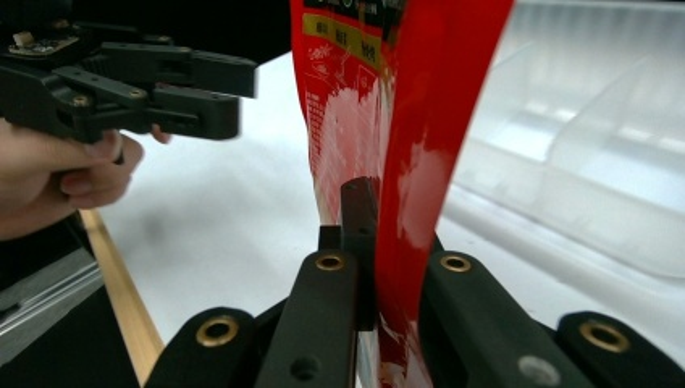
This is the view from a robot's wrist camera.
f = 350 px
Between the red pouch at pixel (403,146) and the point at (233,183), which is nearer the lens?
The red pouch at pixel (403,146) is the nearer one.
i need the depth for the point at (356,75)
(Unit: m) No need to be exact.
It's 0.09m away.
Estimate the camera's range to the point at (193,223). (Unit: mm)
Approximately 289mm.
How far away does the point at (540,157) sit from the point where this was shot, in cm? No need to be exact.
27cm.
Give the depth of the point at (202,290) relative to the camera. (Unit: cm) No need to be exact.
24cm from the camera.
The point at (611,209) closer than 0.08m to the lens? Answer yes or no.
No
